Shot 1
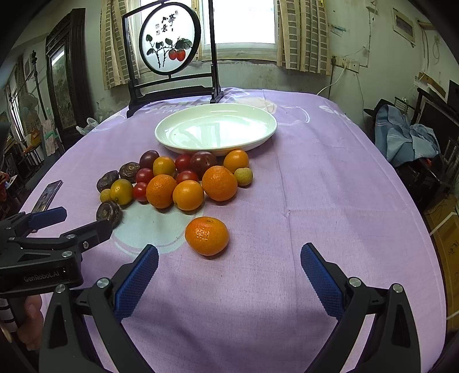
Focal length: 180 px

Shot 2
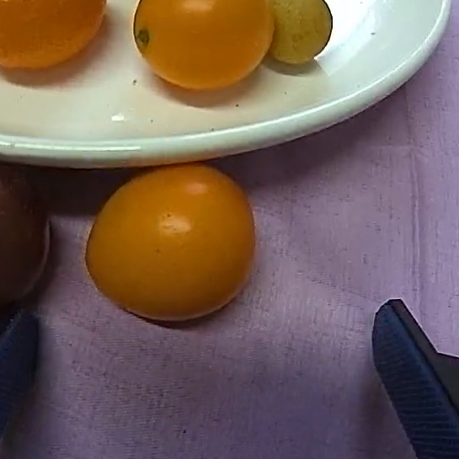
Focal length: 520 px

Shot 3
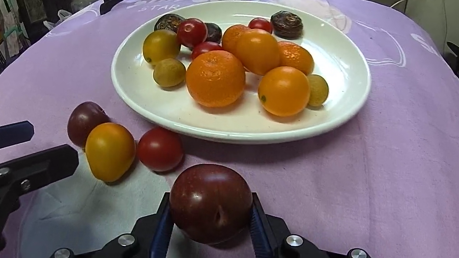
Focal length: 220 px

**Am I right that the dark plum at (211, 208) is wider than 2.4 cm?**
yes

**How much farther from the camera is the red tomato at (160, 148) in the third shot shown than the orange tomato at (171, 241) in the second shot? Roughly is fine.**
3 cm

